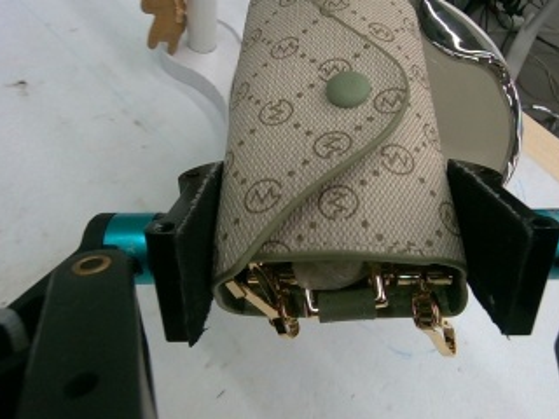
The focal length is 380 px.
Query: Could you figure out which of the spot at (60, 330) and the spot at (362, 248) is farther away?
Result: the spot at (362, 248)
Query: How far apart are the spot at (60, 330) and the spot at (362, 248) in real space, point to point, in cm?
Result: 5.6 centimeters
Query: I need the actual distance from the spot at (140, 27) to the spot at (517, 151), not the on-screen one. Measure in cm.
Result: 26.5 centimeters
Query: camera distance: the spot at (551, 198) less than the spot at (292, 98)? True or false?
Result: false
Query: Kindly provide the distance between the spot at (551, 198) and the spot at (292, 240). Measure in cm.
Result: 27.9 centimeters
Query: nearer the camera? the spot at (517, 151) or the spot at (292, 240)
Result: the spot at (292, 240)
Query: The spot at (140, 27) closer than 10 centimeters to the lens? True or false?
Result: false
